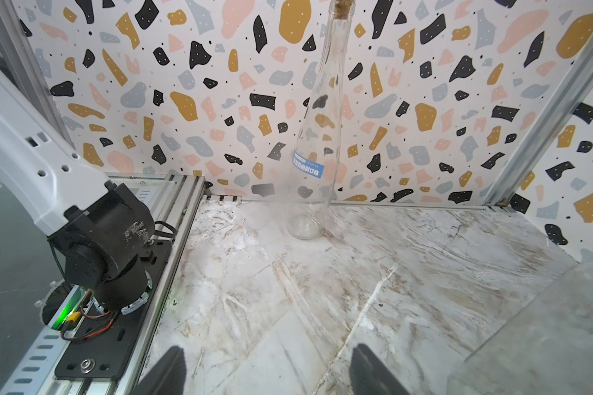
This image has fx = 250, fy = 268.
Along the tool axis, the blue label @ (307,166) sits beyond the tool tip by 0.30 m.
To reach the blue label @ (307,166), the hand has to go right.
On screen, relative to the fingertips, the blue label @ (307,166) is higher.
